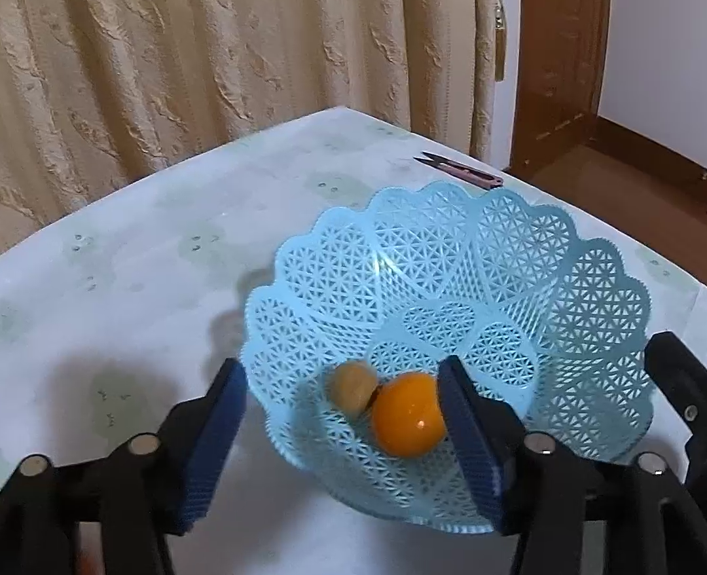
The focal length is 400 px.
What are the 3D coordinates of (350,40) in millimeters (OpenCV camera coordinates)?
(-3, -471, 669)

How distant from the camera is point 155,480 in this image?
0.214 ft

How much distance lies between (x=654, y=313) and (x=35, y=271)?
1.818 ft

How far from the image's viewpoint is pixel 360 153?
0.42m

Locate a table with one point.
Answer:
[84, 327]

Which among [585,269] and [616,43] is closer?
[585,269]

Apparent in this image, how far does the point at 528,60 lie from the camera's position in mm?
1233

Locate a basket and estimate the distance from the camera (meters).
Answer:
(562,288), 0.231 meters

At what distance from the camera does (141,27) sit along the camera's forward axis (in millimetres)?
484

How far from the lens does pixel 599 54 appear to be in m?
1.59

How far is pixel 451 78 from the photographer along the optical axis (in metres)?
0.81

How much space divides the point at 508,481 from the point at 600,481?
0.02 metres

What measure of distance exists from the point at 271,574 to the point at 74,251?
1.155ft

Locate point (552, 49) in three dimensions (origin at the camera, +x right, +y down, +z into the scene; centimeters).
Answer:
(83.9, -96.6, 130.5)

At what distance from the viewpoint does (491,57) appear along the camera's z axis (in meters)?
0.81

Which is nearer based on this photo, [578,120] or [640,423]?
[640,423]

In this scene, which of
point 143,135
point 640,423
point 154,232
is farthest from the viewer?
point 143,135

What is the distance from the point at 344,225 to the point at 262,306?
0.08m

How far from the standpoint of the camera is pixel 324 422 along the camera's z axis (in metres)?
0.19
